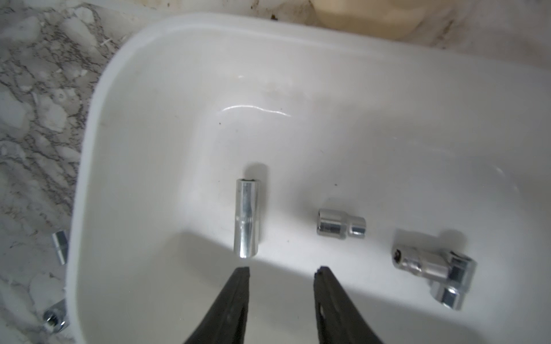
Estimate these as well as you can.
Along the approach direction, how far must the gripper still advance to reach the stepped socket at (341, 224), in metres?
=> The fingertips would come level with the stepped socket at (341, 224) after a forward move of 0.031 metres.
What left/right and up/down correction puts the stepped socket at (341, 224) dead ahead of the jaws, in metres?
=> The planar move that aligns the end effector with the stepped socket at (341, 224) is 0.040 metres to the right and 0.007 metres up.
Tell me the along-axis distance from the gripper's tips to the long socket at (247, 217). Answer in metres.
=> The forward distance from the fingertips along the approach axis to the long socket at (247, 217) is 0.046 metres.
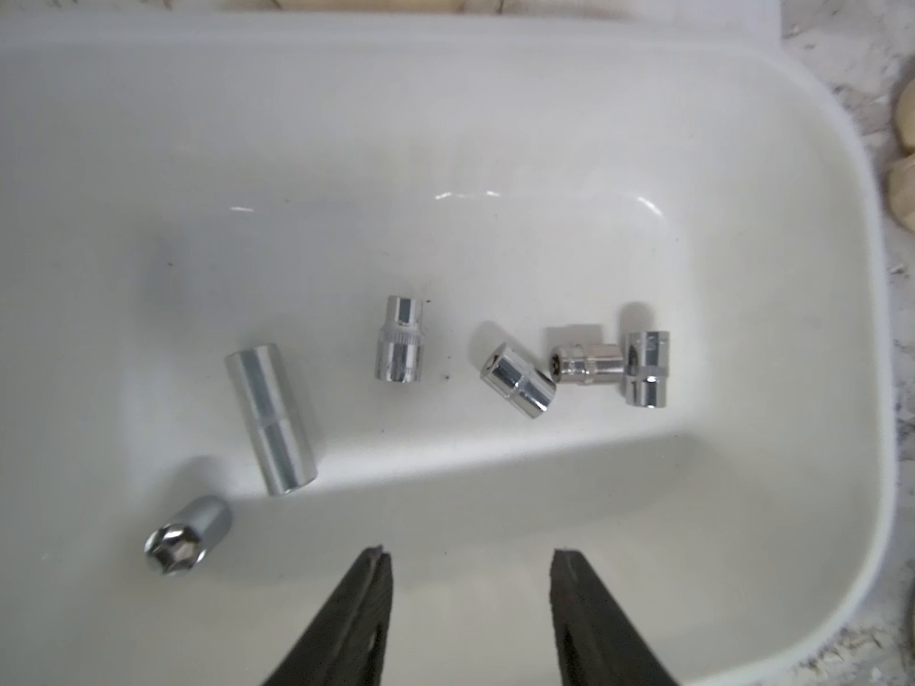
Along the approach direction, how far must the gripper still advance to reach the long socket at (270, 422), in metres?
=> The fingertips would come level with the long socket at (270, 422) after a forward move of 0.046 metres.
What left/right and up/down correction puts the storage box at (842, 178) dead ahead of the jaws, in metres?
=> The planar move that aligns the end effector with the storage box is 0.105 metres to the right and 0.080 metres up.
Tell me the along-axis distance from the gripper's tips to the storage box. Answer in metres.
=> The forward distance from the fingertips along the approach axis to the storage box is 0.055 metres.
